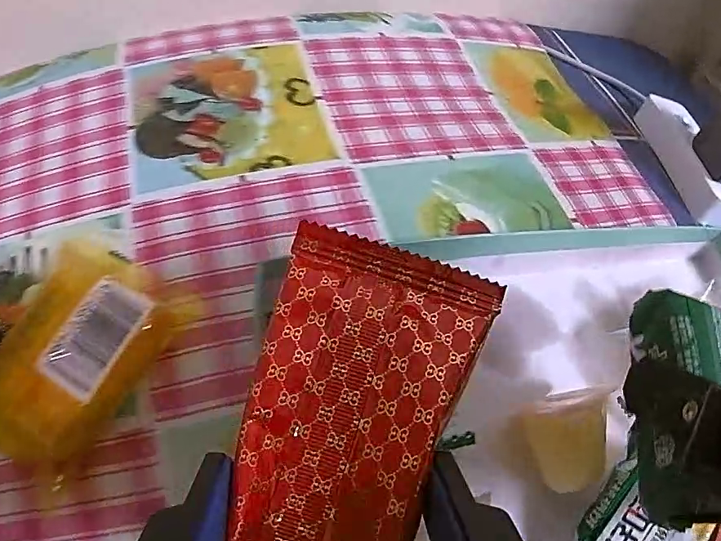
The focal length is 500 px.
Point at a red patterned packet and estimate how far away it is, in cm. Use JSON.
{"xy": [373, 333], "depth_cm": 12.5}
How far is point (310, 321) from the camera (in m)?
0.127
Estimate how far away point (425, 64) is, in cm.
32.3
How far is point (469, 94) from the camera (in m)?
0.319
